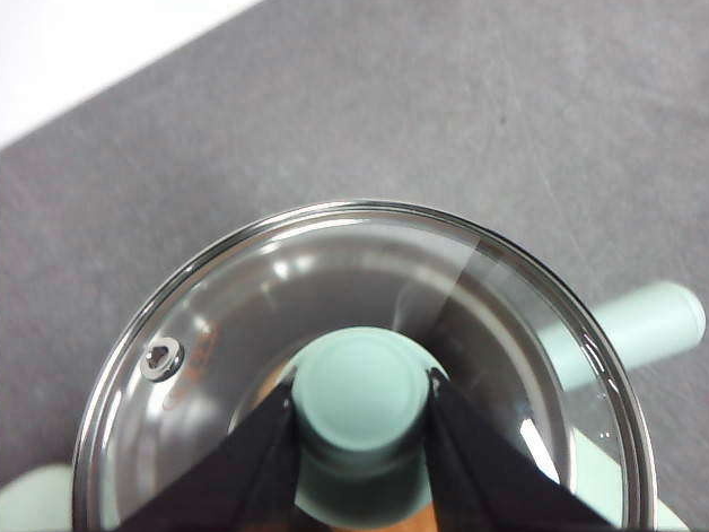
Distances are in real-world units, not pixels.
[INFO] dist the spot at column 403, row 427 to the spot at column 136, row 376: 3.7 in
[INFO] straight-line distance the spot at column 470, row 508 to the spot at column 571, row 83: 18.4 in
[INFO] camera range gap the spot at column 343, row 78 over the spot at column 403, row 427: 14.6 in
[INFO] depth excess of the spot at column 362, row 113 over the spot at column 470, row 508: 14.9 in
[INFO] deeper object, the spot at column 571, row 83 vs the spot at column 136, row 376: The spot at column 571, row 83
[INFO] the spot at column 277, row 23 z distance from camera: 20.5 in
